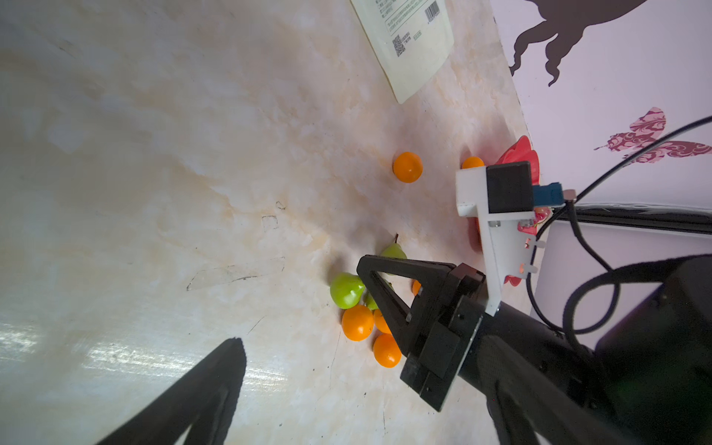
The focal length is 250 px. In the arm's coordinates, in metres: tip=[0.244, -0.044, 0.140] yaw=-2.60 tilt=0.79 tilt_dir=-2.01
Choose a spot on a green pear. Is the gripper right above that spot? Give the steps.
Green pear: at (346, 289)
Spot straight below the gripper: (247, 273)
Error right in the picture ≈ 0.077 m
Error up in the picture ≈ -0.023 m
Picture right, in the arm's axes = (cos(yaw), sin(yaw)) = (cos(-2.60), sin(-2.60)) = (-0.857, -0.516)
Picture up, in the arm's axes = (-sin(yaw), cos(yaw)) = (0.516, -0.857)
Move = error right * picture right + error up * picture up = 0.077 * (-0.857, -0.516) + (-0.023) * (0.516, -0.857) = (-0.078, -0.020) m
Goal = tip + move = (0.244, -0.044) + (-0.078, -0.020) = (0.166, -0.064) m
Distance to move = sqrt((-0.078)^2 + (-0.020)^2) = 0.081 m
Lined up (within 0.02 m)? 0.081 >= 0.02, so no
